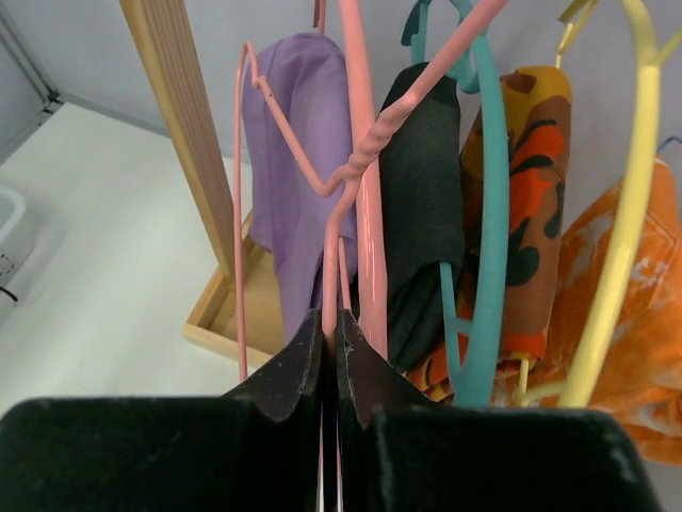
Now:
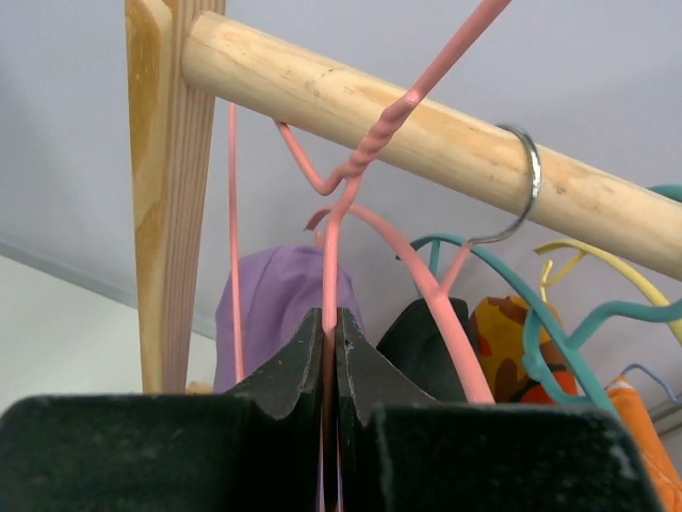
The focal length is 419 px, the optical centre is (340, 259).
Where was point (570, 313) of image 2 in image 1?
[617, 101]
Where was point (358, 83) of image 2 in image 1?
out of view
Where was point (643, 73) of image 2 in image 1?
out of view
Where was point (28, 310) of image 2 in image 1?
[130, 156]
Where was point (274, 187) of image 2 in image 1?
[298, 0]
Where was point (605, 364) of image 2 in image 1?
[665, 163]
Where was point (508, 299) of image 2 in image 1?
[517, 71]
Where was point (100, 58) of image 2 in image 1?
out of view
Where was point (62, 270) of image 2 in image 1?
[151, 124]
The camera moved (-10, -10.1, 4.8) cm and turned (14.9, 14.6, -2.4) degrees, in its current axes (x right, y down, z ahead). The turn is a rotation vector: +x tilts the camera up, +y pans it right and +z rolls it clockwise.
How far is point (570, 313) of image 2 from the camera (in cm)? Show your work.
Match in image 1: (617, 101)
Lens distortion: small
With the camera's turn undone = (617, 101) rotated by (-14.9, -14.6, 2.4) degrees = (476, 236)
Shift in x = 476 - 570 = -94 px
Pixels from centre = 476 - 340 = 136 px
Depth = (focal length * move right - pixels from centre * move ahead) / shift = (419 * (-10) - 136 * 4.8) / (-94) = (-4190 - 652.8) / (-94) = -4842.8 / (-94) = 51.5 cm
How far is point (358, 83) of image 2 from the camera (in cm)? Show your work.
Match in image 1: out of view, so can't triangulate
Estimated depth ≈ 15.3 cm
